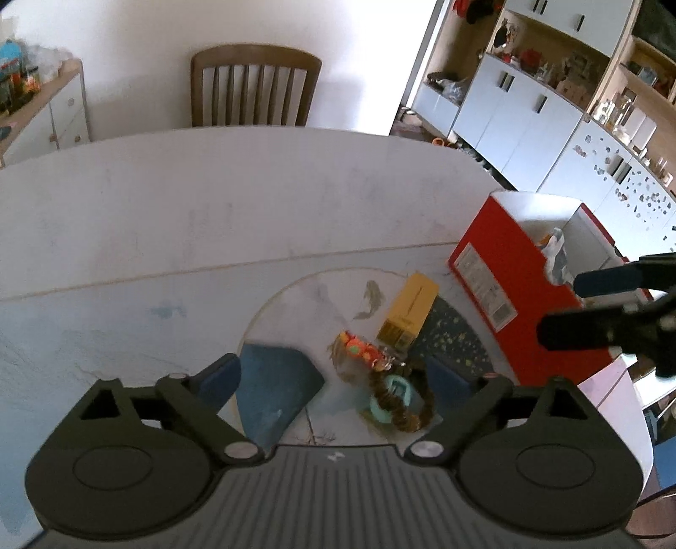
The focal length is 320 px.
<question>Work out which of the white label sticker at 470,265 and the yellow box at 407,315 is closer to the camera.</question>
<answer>the yellow box</answer>
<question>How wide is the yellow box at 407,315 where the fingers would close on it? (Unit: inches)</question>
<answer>about 1.2 inches</answer>
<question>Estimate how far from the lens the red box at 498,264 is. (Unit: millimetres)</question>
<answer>about 299 millimetres</answer>
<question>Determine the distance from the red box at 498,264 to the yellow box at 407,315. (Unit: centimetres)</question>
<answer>about 12.3 centimetres</answer>
